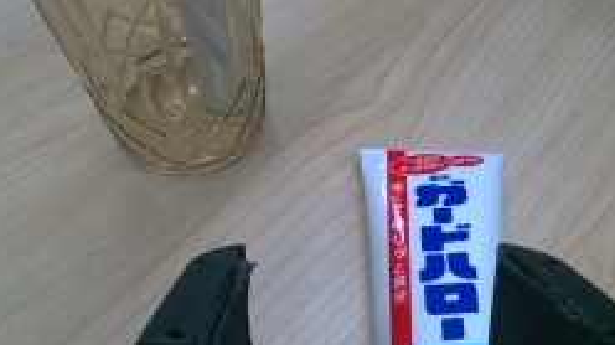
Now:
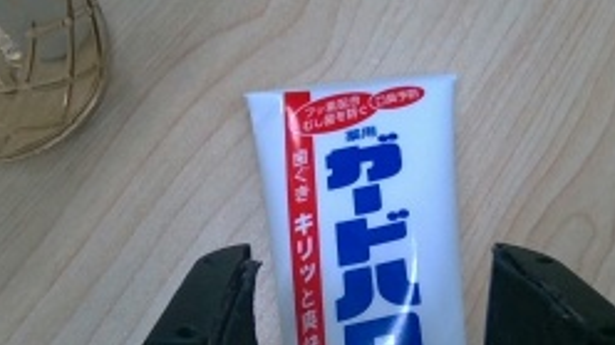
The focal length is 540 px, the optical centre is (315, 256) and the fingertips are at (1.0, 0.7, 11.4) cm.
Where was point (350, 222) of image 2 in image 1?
[431, 227]
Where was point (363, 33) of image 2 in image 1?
[440, 125]
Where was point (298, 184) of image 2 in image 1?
[396, 202]
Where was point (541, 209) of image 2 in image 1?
[562, 251]
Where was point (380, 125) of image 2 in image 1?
[453, 174]
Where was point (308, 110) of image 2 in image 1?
[404, 160]
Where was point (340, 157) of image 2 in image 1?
[425, 190]
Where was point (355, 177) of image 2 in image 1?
[435, 202]
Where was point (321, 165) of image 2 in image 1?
[411, 192]
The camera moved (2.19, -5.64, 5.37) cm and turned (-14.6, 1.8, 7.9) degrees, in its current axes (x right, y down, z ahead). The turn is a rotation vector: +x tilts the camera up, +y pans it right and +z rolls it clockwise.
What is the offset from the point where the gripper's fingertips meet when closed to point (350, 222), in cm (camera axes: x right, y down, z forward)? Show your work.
Match in image 1: (431, 227)
Lens distortion: small
Corrected for the turn = (431, 227) rotated by (14.6, -1.8, -7.9) degrees = (404, 69)
Parallax in y = 69 - 222 = -153 px
Pixels from centre = 69 - 256 = -187 px
Depth = (focal length * move down - pixels from centre * move ahead) / parallax = (540 * (-5.64) - (-187) * 5.37) / (-153) = (-3045.6 - (-1004.19)) / (-153) = -2041.41 / (-153) = 13.3 cm
Right of the camera = (x - centre x) * depth / focal length = (350 - 315) * 13.3 / 540 = 0.9 cm
Down from the camera = (y - centre y) * depth / focal length = (222 - 256) * 13.3 / 540 = -0.8 cm
Offset = (right, down, depth) - fingertips = (0.9, -0.8, 13.3) - (1.0, 0.7, 11.4) = (-0.1, -1.5, 1.9) cm
Is that point where the fingertips would close? no
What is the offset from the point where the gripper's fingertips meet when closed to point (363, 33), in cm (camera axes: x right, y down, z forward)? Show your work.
Match in image 1: (440, 125)
Lens distortion: small
Corrected for the turn = (440, 125) rotated by (14.6, -1.8, -7.9) degrees = (403, -49)
Parallax in y = -49 - 33 = -82 px
Pixels from centre = -49 - 256 = -305 px
Depth = (focal length * move down - pixels from centre * move ahead) / parallax = (540 * (-5.64) - (-305) * 5.37) / (-82) = (-3045.6 - (-1637.85)) / (-82) = -1407.75 / (-82) = 17.2 cm
Right of the camera = (x - centre x) * depth / focal length = (363 - 315) * 17.2 / 540 = 1.5 cm
Down from the camera = (y - centre y) * depth / focal length = (33 - 256) * 17.2 / 540 = -7.1 cm
Offset = (right, down, depth) - fingertips = (1.5, -7.1, 17.2) - (1.0, 0.7, 11.4) = (0.5, -7.8, 5.8) cm
Is that point where the fingertips would close? no
